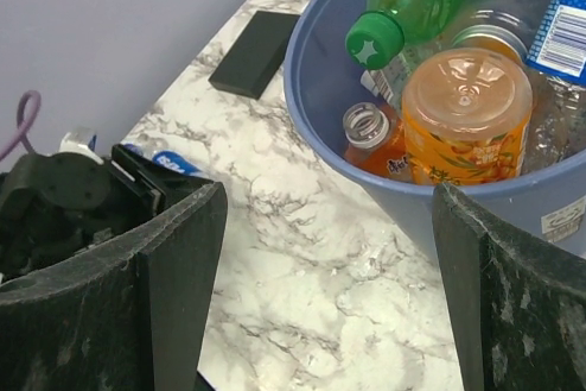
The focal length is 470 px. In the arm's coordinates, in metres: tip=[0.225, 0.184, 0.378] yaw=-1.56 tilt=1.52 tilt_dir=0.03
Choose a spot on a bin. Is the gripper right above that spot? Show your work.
Bin: pixel (569, 196)
Spot straight below the gripper: (476, 378)
Error right in the picture: about 0.091 m
Error up in the picture: about 0.053 m
Picture right, in the arm's axes = (cos(yaw), sin(yaw)) = (cos(-1.56), sin(-1.56)) = (0.011, -1.000)
Picture up, in the arm's axes = (-sin(yaw), cos(yaw)) = (1.000, 0.011)
Move = error right * picture right + error up * picture up = 0.091 * (0.011, -1.000) + 0.053 * (1.000, 0.011) = (0.054, -0.090) m
Target = tip + move = (0.225, 0.184) + (0.054, -0.090) = (0.279, 0.094) m
Length of the move = sqrt(0.054^2 + (-0.090)^2) = 0.105 m
Lined up (within 0.02 m)? 0.105 >= 0.02, so no
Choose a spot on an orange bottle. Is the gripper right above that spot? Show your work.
Orange bottle: pixel (371, 128)
Spot straight below the gripper: (476, 378)
Error right in the picture: about -0.019 m
Error up in the picture: about 0.119 m
Picture right, in the arm's axes = (cos(yaw), sin(yaw)) = (cos(-1.56), sin(-1.56)) = (0.011, -1.000)
Picture up, in the arm's axes = (-sin(yaw), cos(yaw)) = (1.000, 0.011)
Move = error right * picture right + error up * picture up = -0.019 * (0.011, -1.000) + 0.119 * (1.000, 0.011) = (0.119, 0.020) m
Target = tip + move = (0.225, 0.184) + (0.119, 0.020) = (0.344, 0.204) m
Length of the move = sqrt(0.119^2 + 0.020^2) = 0.121 m
Lined up (within 0.02 m)? 0.121 >= 0.02, so no
